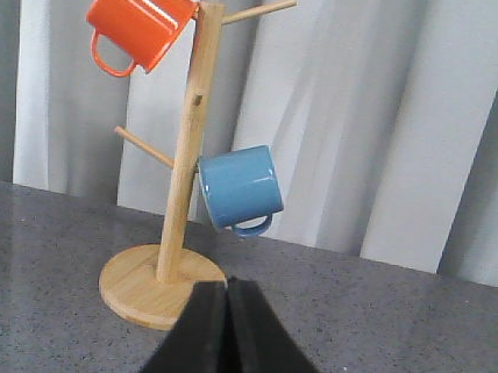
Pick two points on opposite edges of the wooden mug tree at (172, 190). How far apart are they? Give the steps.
Actual span ≈ 29.0 cm
Opposite edges: (138, 323), (222, 3)
Apparent span = √((222 − 138)² + (323 − 3)²) = 331 px
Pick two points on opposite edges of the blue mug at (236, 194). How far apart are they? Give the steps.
Actual span ≈ 6.6 cm
Opposite edges: (206, 202), (277, 184)
Apparent span = √((277 − 206)² + (202 − 184)²) = 73 px
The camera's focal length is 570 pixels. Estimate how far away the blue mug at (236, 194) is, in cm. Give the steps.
Distance = focal length × actual span / apparent span = 570 × 6.6 / 73 = 51.5 cm
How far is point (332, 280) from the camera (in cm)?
64.6
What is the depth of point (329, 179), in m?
0.667
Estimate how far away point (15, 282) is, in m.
0.548
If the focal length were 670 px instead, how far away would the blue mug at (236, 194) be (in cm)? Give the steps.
Distance = focal length × actual span / apparent span = 670 × 6.6 / 73 = 60.6 cm
